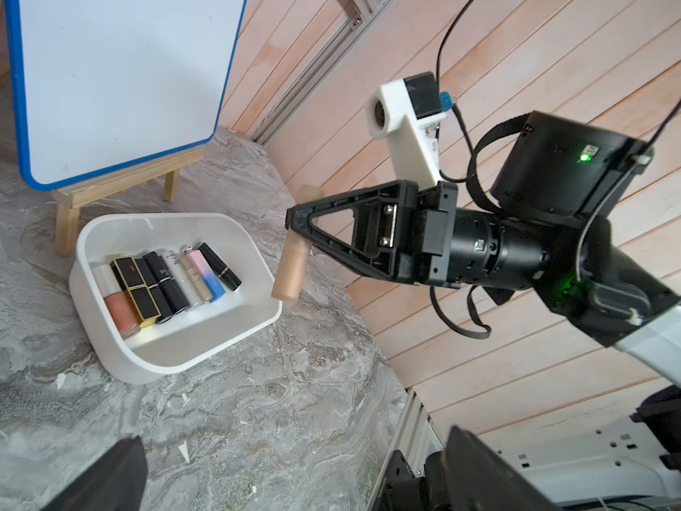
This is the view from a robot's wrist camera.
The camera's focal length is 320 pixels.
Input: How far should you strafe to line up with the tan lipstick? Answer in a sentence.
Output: To line the gripper up with the tan lipstick, it needs to move 3 mm left.
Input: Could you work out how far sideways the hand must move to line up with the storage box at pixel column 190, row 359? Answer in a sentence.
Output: The horizontal offset in the image from the tool tip to the storage box is 97 mm left.
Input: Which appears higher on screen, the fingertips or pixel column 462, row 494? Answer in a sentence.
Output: In the photo, the fingertips appear higher than pixel column 462, row 494.
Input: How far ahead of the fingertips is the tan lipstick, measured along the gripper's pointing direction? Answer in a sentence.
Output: In the gripper's forward direction, the gap from the tips to the tan lipstick measures 139 mm.
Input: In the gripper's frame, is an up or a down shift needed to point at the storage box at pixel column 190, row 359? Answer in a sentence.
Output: To aim directly at the storage box at pixel column 190, row 359, the end effector must shift, in its own frame, down.
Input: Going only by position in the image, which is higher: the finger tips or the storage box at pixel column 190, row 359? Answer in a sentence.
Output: The storage box at pixel column 190, row 359 is higher in the image.
